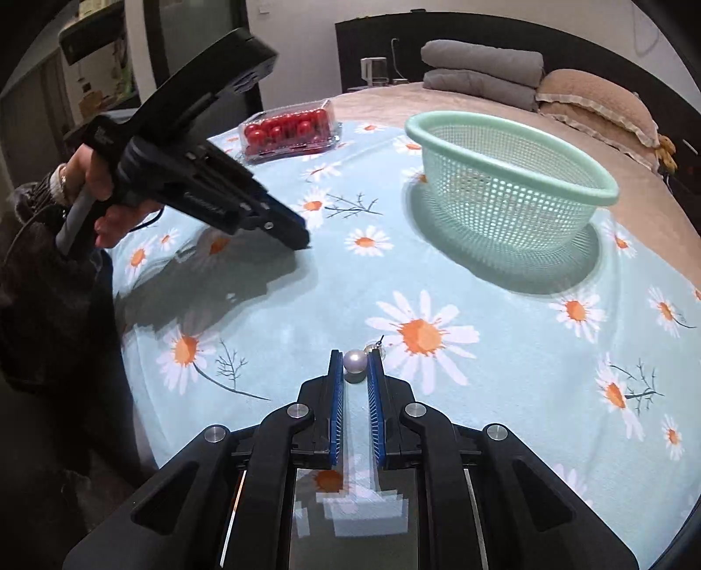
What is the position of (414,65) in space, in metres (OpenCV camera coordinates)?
(0.453, -1.574, 1.350)

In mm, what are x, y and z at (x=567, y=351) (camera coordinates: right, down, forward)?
(141, 39, 129)

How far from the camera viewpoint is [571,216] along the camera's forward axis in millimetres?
135

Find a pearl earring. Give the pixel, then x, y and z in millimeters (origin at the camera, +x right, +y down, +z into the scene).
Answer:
[355,361], at (3, 33, 124)

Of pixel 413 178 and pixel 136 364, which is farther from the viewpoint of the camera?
pixel 413 178

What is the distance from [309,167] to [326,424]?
32.4 cm

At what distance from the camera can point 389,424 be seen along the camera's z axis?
0.236ft

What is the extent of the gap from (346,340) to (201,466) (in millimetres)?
109

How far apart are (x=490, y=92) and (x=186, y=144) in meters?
1.388

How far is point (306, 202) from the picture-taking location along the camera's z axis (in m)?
0.258

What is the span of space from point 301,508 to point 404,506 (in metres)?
0.049

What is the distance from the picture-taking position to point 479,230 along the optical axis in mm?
195

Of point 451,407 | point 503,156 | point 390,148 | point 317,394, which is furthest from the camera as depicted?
point 390,148

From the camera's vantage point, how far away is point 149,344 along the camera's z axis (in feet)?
0.574

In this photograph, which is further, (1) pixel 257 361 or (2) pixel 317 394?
(1) pixel 257 361

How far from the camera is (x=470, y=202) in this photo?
17.6 cm

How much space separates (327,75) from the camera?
5.695 ft

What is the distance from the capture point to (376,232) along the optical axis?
0.220 meters
